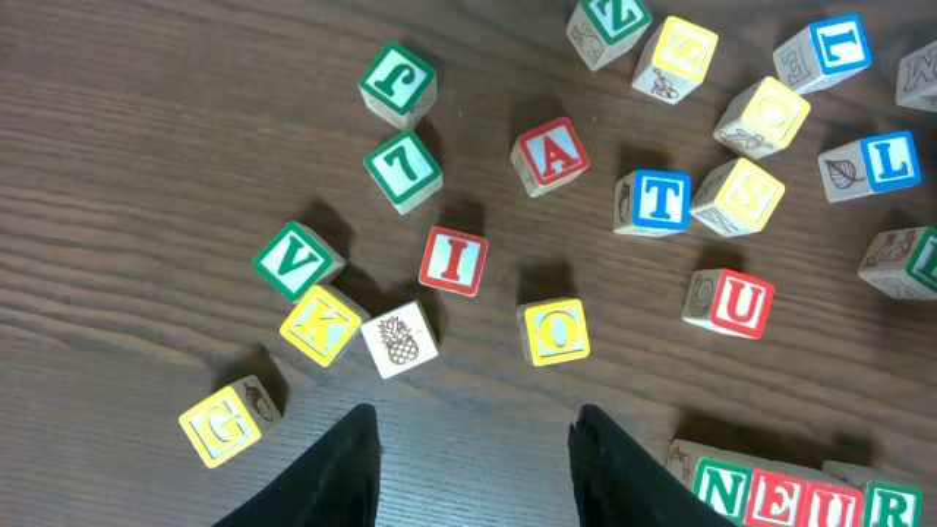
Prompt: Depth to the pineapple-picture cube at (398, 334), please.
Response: The camera is 235 millimetres from the pineapple-picture cube at (398, 334).

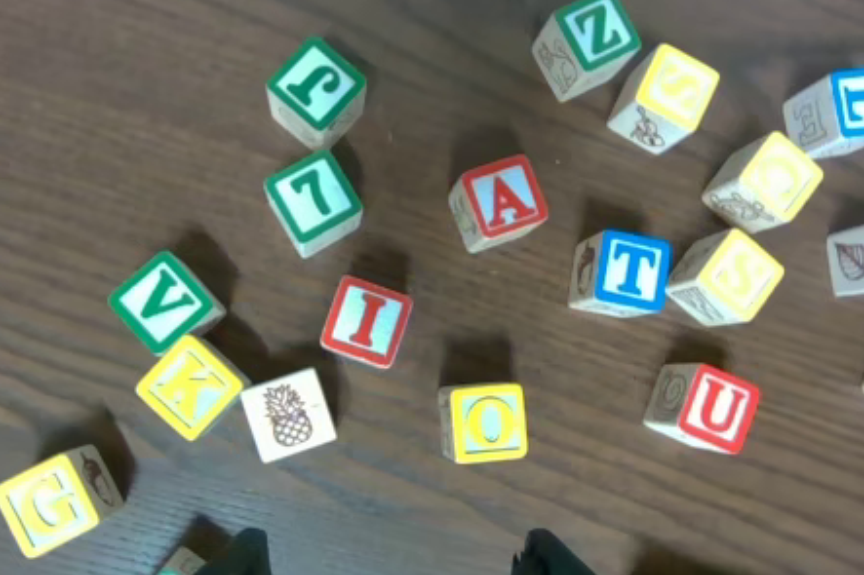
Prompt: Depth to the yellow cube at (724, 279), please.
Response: The camera is 266 millimetres from the yellow cube at (724, 279).

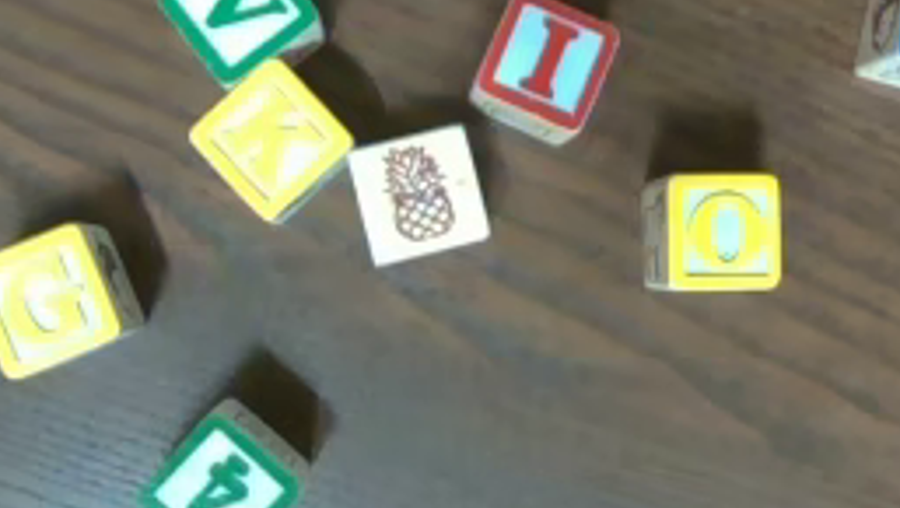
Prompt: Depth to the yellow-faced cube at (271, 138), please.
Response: The camera is 284 millimetres from the yellow-faced cube at (271, 138).

